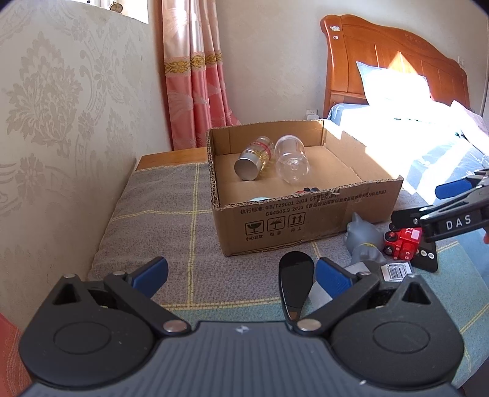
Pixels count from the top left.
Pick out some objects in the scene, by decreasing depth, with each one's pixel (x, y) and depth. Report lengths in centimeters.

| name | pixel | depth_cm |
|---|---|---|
| white pillow | [381, 86] | 109.5 |
| pink curtain | [197, 100] | 82.2 |
| clear plastic bottle | [292, 165] | 34.8 |
| clear plastic bottle | [253, 159] | 34.4 |
| cardboard box | [266, 212] | 23.5 |
| red toy car | [402, 244] | 23.3 |
| gray plush toy | [365, 242] | 22.9 |

